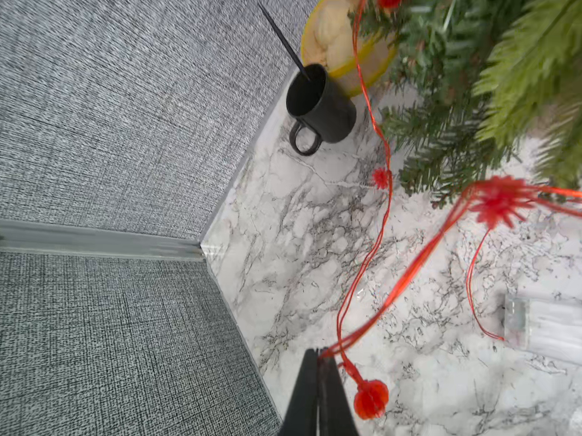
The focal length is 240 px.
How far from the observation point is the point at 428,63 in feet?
0.402

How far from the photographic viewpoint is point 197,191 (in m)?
0.656

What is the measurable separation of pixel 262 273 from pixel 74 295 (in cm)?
34.7

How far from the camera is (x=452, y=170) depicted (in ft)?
0.590

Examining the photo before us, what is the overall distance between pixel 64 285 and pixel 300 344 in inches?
17.84

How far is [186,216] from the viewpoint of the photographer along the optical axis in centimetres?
68.4

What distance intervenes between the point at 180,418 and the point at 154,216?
417 mm

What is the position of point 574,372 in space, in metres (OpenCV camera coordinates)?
(0.280, 0.143, 0.212)

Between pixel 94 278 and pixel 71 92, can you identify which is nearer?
pixel 71 92

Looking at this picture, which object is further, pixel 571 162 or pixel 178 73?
pixel 178 73

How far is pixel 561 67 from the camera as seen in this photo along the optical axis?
0.081 meters

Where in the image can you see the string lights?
(370, 394)

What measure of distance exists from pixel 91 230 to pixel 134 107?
28.5 cm

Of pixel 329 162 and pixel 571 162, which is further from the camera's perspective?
pixel 329 162

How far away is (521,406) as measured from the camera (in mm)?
232

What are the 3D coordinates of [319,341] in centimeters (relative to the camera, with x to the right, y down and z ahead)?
(4.9, 19.0, 39.4)

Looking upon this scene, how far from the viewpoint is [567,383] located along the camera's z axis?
0.214 metres

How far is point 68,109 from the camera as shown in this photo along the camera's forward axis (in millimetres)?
455
